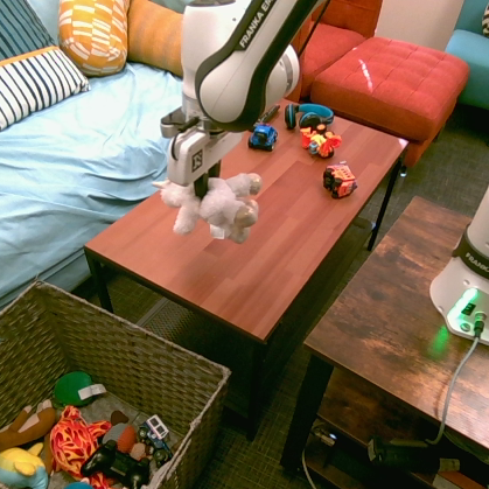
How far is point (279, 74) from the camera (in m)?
0.618
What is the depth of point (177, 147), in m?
0.701
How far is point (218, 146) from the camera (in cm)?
78.9
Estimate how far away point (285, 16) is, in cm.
51.9
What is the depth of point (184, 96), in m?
0.710
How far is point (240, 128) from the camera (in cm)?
61.7
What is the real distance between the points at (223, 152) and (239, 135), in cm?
6.0
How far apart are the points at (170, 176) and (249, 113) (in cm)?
20.4
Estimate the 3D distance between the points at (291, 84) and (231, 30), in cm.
10.8
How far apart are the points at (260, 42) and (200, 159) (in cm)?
24.5
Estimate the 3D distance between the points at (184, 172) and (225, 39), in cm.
19.9
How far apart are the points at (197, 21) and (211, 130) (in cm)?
15.4
